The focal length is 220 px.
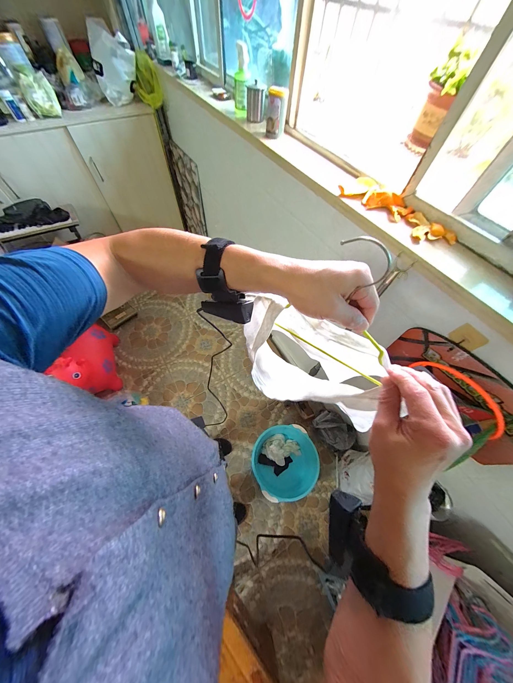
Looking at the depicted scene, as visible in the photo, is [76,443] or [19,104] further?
[19,104]

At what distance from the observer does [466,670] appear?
516mm

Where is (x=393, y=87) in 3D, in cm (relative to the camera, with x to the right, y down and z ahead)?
(84.4, -156.8, 135.7)

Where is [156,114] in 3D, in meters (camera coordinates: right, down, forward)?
(-0.643, -1.463, 1.415)

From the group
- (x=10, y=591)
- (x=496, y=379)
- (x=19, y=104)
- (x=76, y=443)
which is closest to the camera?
(x=10, y=591)

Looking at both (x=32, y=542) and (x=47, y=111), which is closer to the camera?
(x=32, y=542)

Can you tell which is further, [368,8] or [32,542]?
[368,8]

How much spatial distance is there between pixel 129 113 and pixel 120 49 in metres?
0.27

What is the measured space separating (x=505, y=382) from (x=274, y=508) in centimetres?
116.0

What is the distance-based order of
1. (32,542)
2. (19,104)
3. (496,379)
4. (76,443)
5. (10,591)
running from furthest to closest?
(19,104)
(496,379)
(76,443)
(32,542)
(10,591)

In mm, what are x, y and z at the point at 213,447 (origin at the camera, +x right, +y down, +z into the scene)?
(-84, 209, 434)

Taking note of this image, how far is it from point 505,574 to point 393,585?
1.10 meters

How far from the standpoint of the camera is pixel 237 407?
1428 mm

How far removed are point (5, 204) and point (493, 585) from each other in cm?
271.6

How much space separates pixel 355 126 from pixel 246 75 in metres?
0.95

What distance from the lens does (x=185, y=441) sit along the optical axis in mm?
361

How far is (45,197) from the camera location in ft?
4.59

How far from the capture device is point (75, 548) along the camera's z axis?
13.1 cm

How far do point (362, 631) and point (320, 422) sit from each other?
113.6cm

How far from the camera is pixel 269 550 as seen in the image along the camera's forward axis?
1105 mm

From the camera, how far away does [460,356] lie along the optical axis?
0.55 m

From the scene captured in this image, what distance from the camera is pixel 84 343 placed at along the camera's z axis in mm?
1303

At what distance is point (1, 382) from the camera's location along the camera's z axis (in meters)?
0.16
